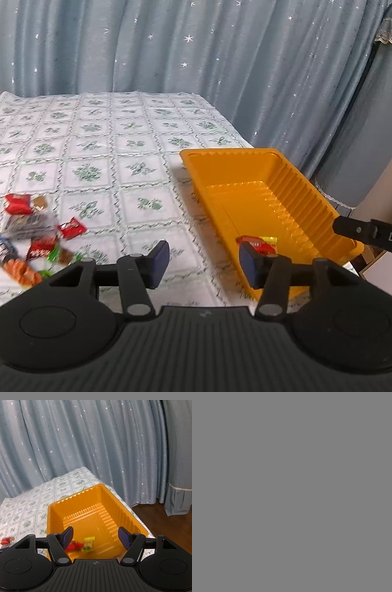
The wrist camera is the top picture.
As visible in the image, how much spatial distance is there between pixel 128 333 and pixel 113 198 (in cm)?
31.5

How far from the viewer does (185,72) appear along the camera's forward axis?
0.74 meters

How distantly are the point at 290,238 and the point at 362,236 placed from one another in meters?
0.20

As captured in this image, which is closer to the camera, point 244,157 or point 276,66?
point 244,157

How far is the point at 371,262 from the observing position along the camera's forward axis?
105.9 cm

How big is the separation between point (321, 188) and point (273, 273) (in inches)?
53.71

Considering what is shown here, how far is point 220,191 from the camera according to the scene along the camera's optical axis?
1.333ft

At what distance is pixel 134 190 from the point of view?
0.36 meters

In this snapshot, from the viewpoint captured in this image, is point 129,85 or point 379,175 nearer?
point 129,85

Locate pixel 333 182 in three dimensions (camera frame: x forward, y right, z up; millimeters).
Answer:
(1135, 793, 78)

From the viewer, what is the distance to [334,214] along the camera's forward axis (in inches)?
12.52

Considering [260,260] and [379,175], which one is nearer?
[260,260]

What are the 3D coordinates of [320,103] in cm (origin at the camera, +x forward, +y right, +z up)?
(105.0, 69.0, 51.4)

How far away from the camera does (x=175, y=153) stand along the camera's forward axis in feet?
1.51

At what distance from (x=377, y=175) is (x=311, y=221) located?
1.09 metres

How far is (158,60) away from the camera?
718 mm

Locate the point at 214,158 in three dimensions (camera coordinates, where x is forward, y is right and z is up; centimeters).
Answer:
(38.6, 3.2, 6.5)

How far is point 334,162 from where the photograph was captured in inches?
44.50

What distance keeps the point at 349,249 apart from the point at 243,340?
329 mm

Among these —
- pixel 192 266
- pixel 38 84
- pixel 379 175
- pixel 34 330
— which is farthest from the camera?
pixel 379 175

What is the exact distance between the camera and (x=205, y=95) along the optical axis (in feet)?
2.88

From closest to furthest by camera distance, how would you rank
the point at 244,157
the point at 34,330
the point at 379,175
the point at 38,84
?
the point at 34,330
the point at 244,157
the point at 38,84
the point at 379,175

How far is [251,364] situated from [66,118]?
24.52 inches
